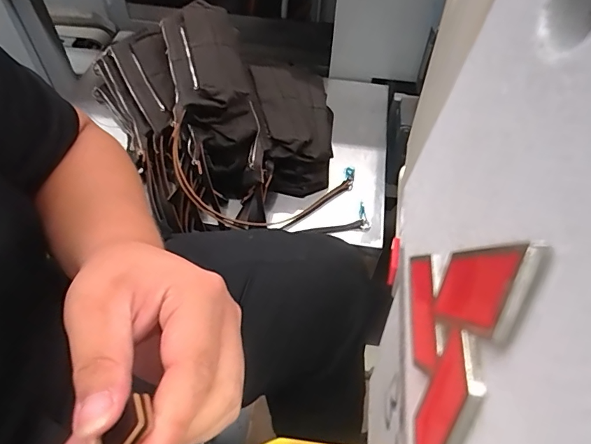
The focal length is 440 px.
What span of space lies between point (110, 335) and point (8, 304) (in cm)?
15.1

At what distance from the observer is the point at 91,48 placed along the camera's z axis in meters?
1.507

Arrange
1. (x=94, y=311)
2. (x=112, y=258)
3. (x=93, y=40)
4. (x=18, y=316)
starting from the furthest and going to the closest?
(x=93, y=40)
(x=18, y=316)
(x=112, y=258)
(x=94, y=311)

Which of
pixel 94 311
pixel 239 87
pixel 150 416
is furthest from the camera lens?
pixel 239 87

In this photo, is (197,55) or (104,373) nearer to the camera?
(104,373)

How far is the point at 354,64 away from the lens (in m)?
1.065

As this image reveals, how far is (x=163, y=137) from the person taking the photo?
0.756 meters

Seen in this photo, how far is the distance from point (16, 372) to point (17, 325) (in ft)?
0.120

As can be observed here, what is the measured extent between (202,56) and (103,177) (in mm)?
454

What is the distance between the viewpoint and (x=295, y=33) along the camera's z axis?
4.519ft

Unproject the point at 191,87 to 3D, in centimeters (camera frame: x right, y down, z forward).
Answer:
(-17.1, -22.1, 72.3)

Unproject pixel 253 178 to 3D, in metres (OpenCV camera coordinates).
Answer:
(-0.071, -0.074, 0.736)

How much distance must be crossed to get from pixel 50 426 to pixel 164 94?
1.924 ft

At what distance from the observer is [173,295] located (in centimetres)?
21.0

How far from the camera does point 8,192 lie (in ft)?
0.952

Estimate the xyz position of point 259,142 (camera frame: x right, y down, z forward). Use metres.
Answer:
(-0.063, -0.137, 0.757)

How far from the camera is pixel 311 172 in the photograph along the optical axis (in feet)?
2.574

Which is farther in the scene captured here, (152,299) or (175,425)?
(152,299)

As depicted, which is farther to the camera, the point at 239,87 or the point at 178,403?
the point at 239,87

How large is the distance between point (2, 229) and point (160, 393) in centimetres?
18.5

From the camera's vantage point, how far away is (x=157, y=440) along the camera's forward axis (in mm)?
170

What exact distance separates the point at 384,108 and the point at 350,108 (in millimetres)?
80

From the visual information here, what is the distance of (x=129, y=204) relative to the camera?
1.073 ft
